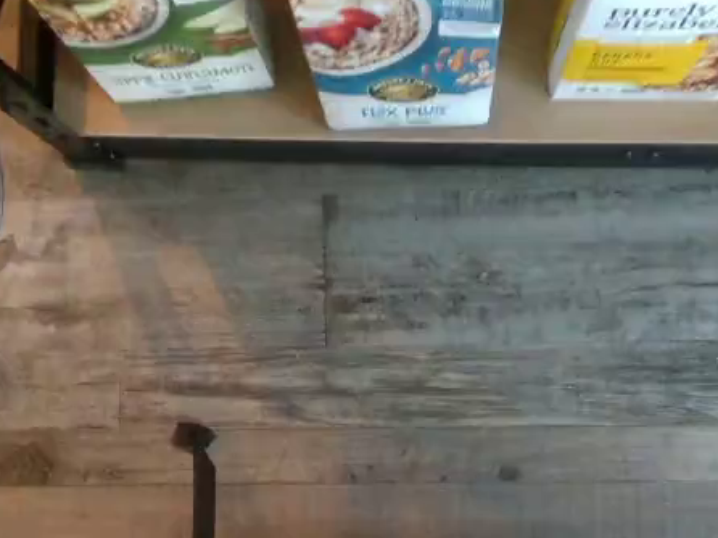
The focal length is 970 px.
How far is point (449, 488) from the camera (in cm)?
82.4
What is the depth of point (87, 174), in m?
0.847
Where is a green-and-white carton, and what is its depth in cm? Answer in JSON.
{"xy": [150, 44], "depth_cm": 65.8}
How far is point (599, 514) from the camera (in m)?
0.819
